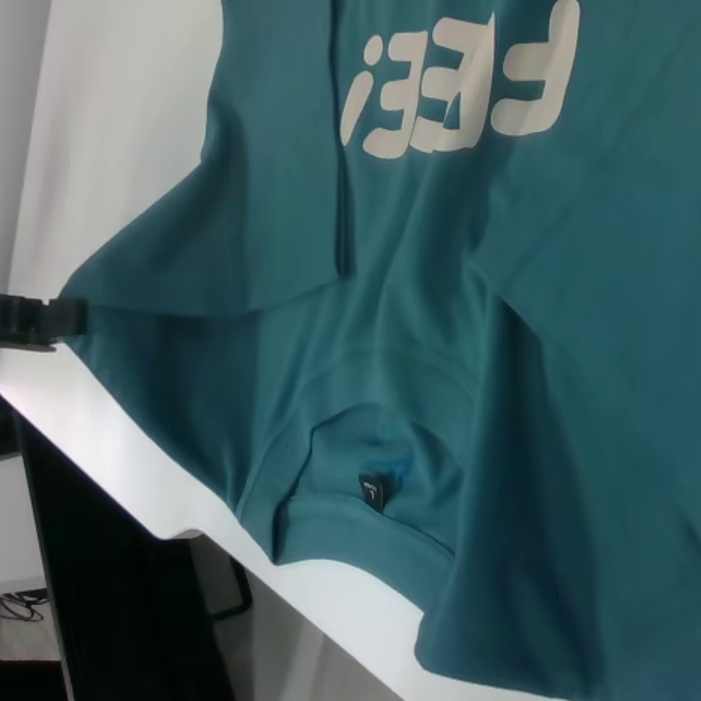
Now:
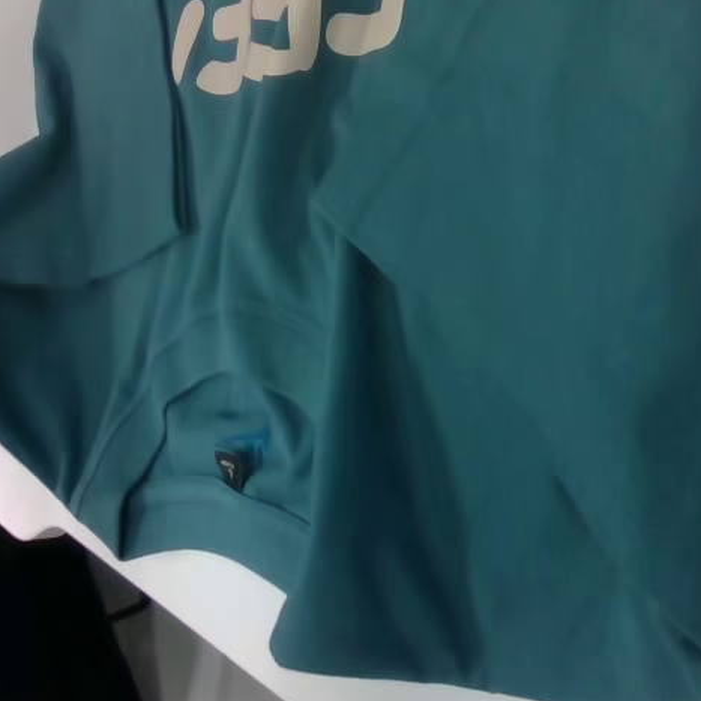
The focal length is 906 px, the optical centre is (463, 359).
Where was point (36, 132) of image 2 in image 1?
[204, 175]
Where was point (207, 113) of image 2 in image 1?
[370, 173]
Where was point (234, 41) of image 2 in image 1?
[400, 112]
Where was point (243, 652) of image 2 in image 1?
[373, 657]
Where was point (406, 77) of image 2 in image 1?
[563, 160]
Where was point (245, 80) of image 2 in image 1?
[410, 148]
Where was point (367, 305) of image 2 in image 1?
[513, 356]
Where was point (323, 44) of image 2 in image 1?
[487, 124]
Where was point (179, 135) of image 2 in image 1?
[343, 191]
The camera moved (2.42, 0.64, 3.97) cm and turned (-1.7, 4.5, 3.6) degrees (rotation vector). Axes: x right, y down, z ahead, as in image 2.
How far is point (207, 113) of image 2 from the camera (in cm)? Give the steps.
In image 1: (370, 173)
Lens distortion: small
Without the rotation = (370, 173) rotated by (1.7, -4.5, -3.6) degrees = (284, 151)
Disparity in x = 284 − 207 = 77 px
Pixels from centre = 284 − 463 = -179 px
Depth = (focal length × move right − pixels from centre × move ahead) / disparity = (906 × 2.42 − (-179) × 3.97) / 77 = (2192.52 − (-710.63)) / 77 = 2903.15 / 77 = 37.7 cm
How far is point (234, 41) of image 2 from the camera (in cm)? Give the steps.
In image 1: (400, 112)
Lens distortion: small
Without the rotation = (400, 112) rotated by (1.7, -4.5, -3.6) degrees = (311, 87)
Disparity in x = 311 − 234 = 77 px
Pixels from centre = 311 − 463 = -152 px
Depth = (focal length × move right − pixels from centre × move ahead) / disparity = (906 × 2.42 − (-152) × 3.97) / 77 = (2192.52 − (-603.44)) / 77 = 2795.96 / 77 = 36.3 cm
